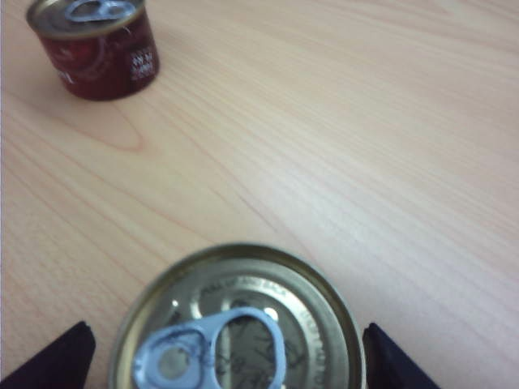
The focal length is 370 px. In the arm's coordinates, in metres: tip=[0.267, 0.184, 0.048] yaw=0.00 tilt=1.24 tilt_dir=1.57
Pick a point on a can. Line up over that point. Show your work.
Can: pixel (98, 42)
Going straight down, the gripper lands at: (229, 336)
Error right in the image ≈ -0.071 m
Error up in the image ≈ 0.127 m
Image right, in the arm's axes = (cos(yaw), sin(yaw)) = (cos(0.00), sin(0.00)) = (1.000, 0.000)
Image up, in the arm's axes = (-sin(yaw), cos(yaw)) = (0.000, 1.000)
Move = error right * image right + error up * image up = -0.071 * (1.000, 0.000) + 0.127 * (0.000, 1.000) = (-0.071, 0.127) m
Goal = tip + move = (0.267, 0.184) + (-0.071, 0.127) = (0.196, 0.311) m
Distance to move = sqrt((-0.071)^2 + 0.127^2) = 0.145 m
Lined up to begin with (within 0.02 m)? 0.145 >= 0.02, so no
